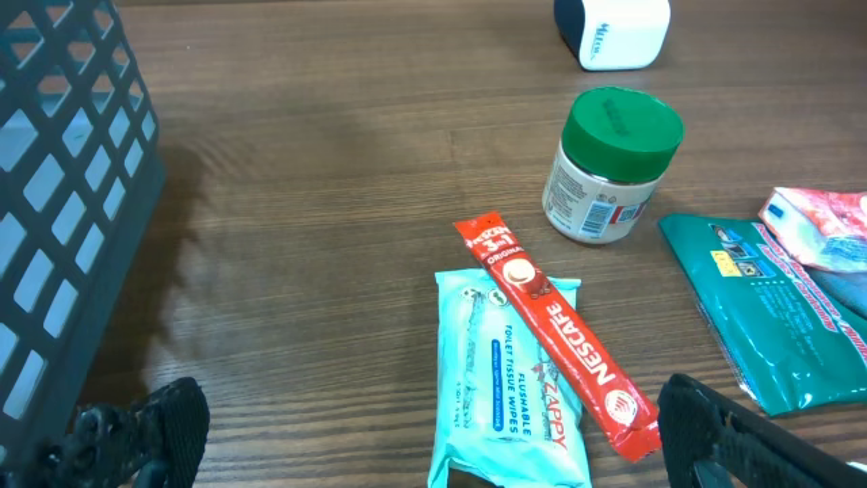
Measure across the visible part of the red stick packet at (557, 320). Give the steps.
Real span ≈ 15.4 cm
Edges: (481, 216), (651, 450)
Span in pixels = √((651 - 481)² + (450 - 216)²) = 289 px
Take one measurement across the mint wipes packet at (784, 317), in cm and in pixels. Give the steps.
Real span ≈ 12.8 cm
Edges: (733, 220), (829, 403)
Span in pixels = √((829 - 733)² + (403 - 220)²) = 207 px
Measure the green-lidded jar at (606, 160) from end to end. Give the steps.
Real span ≈ 9.9 cm
Edges: (566, 233), (643, 93)
Span in pixels = √((643 - 566)² + (233 - 93)²) = 160 px
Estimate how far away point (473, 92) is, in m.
0.421
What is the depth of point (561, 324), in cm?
22.5
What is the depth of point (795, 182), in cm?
35.5
